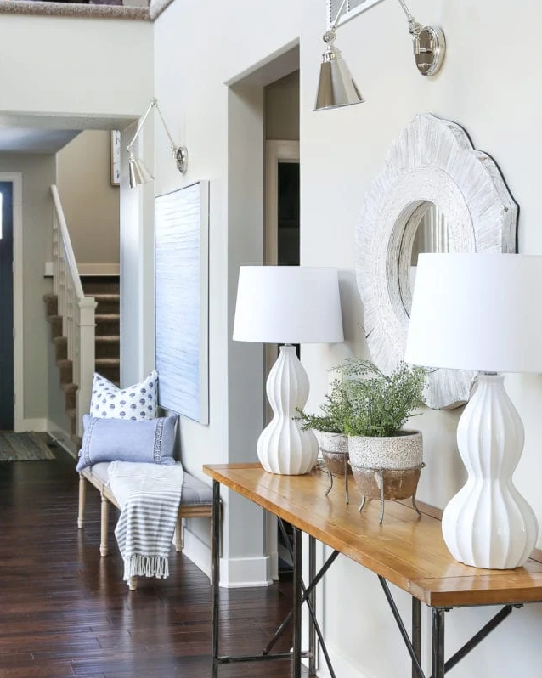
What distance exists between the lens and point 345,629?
12.3ft

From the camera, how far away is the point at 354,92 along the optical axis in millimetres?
3040

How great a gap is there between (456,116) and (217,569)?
1.87 meters

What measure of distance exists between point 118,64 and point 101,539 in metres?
2.78

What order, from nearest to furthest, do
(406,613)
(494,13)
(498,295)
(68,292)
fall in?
(498,295) → (494,13) → (406,613) → (68,292)

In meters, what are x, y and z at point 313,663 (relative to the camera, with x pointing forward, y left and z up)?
(3.95, -0.15, -1.19)

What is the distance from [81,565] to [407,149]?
10.7ft

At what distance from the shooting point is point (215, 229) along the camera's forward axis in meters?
5.30

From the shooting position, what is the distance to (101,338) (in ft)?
30.7

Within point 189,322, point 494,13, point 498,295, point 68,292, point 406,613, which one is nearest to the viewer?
point 498,295

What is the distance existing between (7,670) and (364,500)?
1741 millimetres

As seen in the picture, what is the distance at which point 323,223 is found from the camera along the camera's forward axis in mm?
3932

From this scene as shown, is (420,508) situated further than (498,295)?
Yes

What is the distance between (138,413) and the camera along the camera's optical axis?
619cm

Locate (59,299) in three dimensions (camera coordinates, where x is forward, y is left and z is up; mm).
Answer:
(10191, 1979, 368)

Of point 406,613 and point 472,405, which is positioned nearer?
point 472,405

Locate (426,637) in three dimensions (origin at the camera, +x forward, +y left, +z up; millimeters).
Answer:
(3178, -460, -882)

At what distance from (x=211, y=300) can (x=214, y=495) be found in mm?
1616

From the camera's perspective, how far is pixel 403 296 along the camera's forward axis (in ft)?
10.7

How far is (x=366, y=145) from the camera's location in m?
3.51

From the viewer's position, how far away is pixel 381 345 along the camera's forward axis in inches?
133

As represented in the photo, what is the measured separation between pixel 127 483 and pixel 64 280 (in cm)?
469
